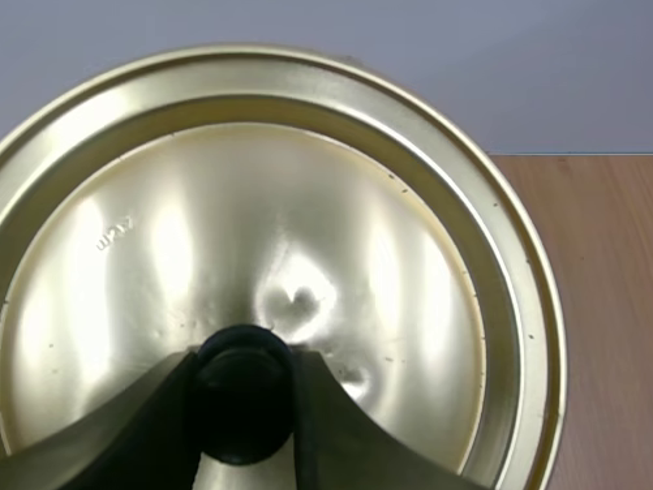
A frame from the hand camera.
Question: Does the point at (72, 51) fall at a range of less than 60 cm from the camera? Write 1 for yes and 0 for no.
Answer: 1

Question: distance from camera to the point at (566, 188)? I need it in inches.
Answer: Estimated at 18.6 in.

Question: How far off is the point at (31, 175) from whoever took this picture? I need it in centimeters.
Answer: The point at (31, 175) sits about 13.0 cm away.

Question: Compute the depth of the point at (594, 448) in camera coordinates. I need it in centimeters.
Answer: It's about 38.4 cm away.

